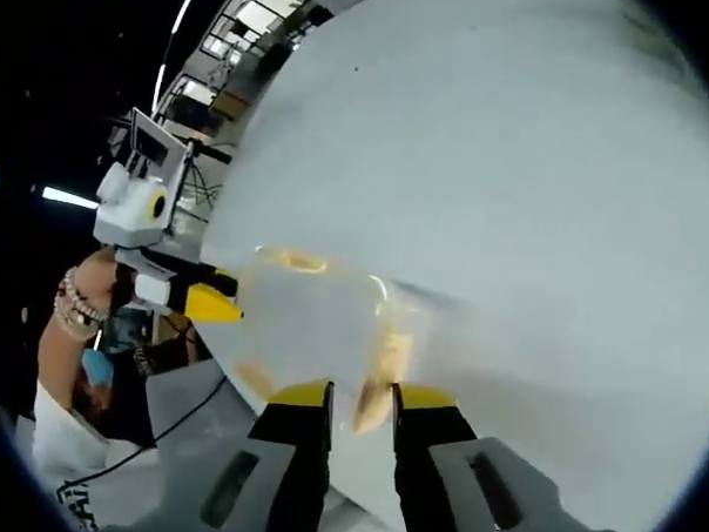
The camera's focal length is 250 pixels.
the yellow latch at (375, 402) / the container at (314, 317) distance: 6.3 inches
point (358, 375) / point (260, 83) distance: 195.6 inches
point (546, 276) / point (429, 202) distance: 4.5 inches
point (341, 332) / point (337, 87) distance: 16.2 inches
